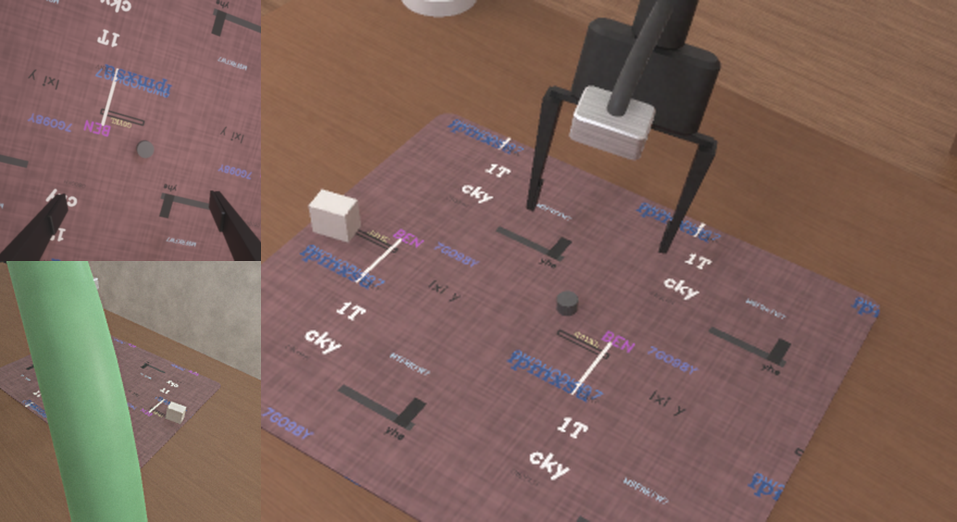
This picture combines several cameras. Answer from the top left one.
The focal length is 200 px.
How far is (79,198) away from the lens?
0.742 ft

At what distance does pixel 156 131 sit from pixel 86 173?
0.091 metres

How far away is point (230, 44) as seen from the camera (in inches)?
8.93

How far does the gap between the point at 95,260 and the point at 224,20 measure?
1.038 ft

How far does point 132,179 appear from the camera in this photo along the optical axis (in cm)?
22.9

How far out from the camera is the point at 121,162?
0.744ft

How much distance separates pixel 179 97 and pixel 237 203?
0.151 metres

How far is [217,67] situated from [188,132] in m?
0.085

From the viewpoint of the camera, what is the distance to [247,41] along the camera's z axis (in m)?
0.228

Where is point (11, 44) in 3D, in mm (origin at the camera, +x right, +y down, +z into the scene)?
(-122, -89, 214)

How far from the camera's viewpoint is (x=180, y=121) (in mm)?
228

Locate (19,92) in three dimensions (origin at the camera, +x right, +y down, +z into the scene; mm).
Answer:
(-115, -39, 217)

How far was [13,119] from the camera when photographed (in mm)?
218

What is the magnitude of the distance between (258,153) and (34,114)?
0.266m

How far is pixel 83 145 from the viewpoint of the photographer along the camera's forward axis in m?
0.223

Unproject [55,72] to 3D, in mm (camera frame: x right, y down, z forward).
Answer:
(-79, -62, 218)

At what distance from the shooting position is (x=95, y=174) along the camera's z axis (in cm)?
22.6
